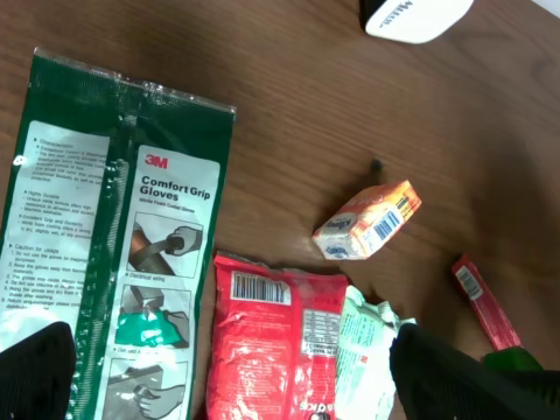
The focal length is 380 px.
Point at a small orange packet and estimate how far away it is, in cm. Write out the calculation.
Position in the image: (373, 215)
Endpoints: (326, 258), (409, 183)
Size in pixels = √((409 − 326)² + (258 − 183)²) = 112 px
Real size ≈ 8.7 cm
Distance from the camera = focal length × real size / size in pixels = 380 × 8.7 / 112 = 29.5 cm
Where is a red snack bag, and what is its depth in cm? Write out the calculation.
Position in the image: (275, 336)
Endpoints: (214, 337), (336, 344)
Size in pixels = √((336 − 214)² + (344 − 337)²) = 122 px
Real size ≈ 8.9 cm
Distance from the camera = focal length × real size / size in pixels = 380 × 8.9 / 122 = 27.7 cm
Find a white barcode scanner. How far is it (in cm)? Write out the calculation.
Position in the image: (405, 21)
Endpoints: (365, 22), (456, 22)
Size in pixels = 456 − 365 = 91 px
Real size ≈ 8.2 cm
Distance from the camera = focal length × real size / size in pixels = 380 × 8.2 / 91 = 34.2 cm
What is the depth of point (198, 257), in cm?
26.7
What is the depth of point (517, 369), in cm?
26.2
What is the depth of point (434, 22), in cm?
33.9
